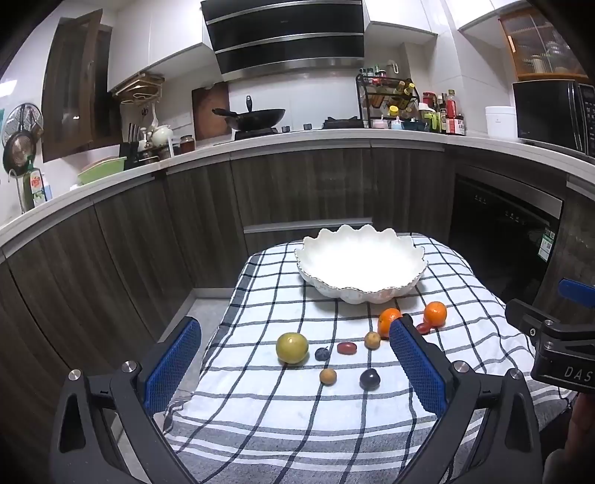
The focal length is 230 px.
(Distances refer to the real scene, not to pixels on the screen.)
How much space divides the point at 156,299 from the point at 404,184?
118.5 centimetres

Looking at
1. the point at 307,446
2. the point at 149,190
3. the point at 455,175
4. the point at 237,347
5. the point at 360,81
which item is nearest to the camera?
the point at 307,446

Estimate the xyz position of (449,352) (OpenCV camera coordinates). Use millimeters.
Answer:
(236, 150, 266)

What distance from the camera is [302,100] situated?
3.853 ft

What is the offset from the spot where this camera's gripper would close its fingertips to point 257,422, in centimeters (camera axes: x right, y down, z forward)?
(-4.5, 17.0, 9.0)

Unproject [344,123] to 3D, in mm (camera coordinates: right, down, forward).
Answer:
(233, -606, 931)

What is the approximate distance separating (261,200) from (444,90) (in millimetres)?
1173

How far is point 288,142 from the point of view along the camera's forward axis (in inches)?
32.46

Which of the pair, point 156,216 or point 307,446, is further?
point 156,216

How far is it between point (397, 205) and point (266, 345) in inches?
32.56

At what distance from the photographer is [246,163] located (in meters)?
0.875

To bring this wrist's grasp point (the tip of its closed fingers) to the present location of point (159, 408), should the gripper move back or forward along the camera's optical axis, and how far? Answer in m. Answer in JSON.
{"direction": "back", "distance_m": 0.073}

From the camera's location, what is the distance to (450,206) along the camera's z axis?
2.780 feet

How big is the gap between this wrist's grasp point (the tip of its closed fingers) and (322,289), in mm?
266

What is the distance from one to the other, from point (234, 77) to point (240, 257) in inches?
43.56

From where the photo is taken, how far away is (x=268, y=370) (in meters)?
0.299

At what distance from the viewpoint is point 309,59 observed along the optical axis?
0.952m

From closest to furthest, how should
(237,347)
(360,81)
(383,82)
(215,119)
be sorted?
(237,347) → (383,82) → (360,81) → (215,119)

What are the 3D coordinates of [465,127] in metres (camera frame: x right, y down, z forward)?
(0.826, -0.607, 0.744)

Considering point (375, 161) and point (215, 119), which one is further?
point (215, 119)

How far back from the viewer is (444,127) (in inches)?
31.87

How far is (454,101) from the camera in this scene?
2.241 ft

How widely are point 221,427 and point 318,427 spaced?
116 millimetres

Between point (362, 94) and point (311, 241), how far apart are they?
1.097 metres

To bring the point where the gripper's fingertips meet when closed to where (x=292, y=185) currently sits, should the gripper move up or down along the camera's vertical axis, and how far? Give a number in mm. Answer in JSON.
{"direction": "up", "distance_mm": 313}

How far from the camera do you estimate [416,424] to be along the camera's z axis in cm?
18.1

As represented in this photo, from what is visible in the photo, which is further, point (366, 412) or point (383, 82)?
point (383, 82)
